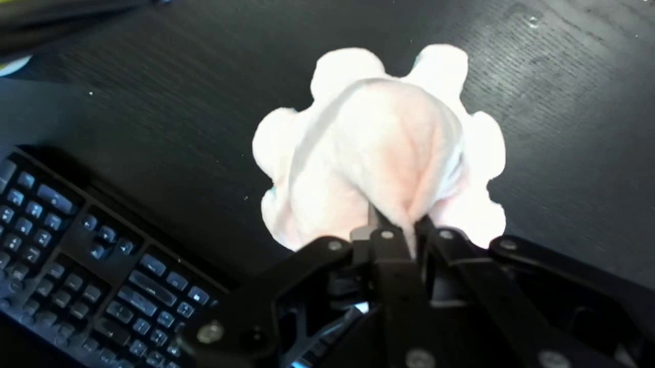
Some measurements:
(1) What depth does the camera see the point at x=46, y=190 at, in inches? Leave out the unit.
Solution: 13.3
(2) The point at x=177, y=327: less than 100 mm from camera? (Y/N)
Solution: N.
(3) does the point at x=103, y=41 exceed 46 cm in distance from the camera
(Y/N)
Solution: N.
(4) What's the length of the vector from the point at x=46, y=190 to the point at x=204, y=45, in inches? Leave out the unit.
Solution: 7.7
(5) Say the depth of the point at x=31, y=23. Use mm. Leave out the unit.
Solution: 312
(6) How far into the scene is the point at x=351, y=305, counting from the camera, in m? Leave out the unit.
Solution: 0.126
